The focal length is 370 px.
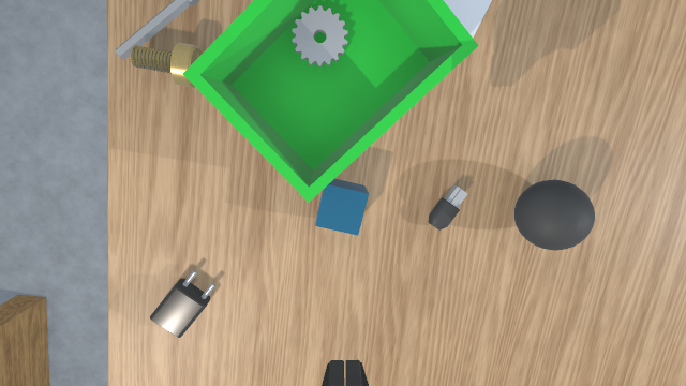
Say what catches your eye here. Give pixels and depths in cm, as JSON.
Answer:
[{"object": "ball", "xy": [554, 214], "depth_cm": 27.5}, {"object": "gear", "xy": [312, 28], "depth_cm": 28.0}, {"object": "hex key", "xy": [153, 26], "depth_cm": 27.9}, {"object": "bolt", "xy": [166, 60], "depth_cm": 27.1}, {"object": "cube", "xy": [342, 206], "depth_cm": 28.6}, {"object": "plug", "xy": [447, 208], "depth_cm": 31.1}]

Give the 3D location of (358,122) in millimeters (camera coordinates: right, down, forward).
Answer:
(13, -58, 305)

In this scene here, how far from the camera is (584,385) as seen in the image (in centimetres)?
36.9

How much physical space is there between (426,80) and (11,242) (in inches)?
63.37

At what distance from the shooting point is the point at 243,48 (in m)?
0.246

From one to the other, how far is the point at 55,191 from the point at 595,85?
151.0 centimetres

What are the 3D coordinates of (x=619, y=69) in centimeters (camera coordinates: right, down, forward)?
(22.8, -10.2, 30.7)

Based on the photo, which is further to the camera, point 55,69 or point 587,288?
point 55,69

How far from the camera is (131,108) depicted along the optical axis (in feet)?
0.980

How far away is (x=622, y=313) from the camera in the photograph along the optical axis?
35.4 cm

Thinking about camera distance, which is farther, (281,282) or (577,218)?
(281,282)

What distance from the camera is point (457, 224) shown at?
1.081 ft

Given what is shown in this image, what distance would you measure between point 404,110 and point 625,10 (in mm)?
221

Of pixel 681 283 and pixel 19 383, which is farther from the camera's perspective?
pixel 19 383

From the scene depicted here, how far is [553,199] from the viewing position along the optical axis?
0.913 feet

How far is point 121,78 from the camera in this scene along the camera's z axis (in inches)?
11.56

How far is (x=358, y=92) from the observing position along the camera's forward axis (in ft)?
0.984

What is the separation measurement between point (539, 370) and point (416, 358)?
0.405 feet
